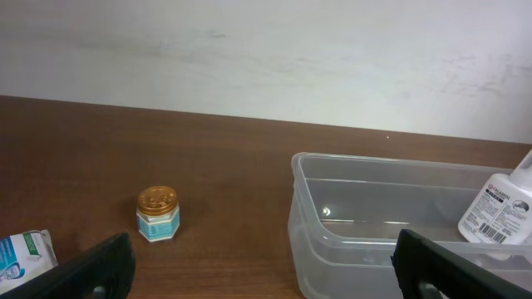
Is the jar at <158, 207> left or right of the robot hand?
1: left
2: right
1

Given the gripper's current pointing direction, how far ahead of the fingertips is the white bottle at <495, 221>?
1: 0.129 metres
2: 0.280 metres
3: 0.190 metres
4: 0.088 metres
3

gripper pushed 0.097 metres where it points... still short of the jar at <158, 207>?
1: Yes
2: No
1

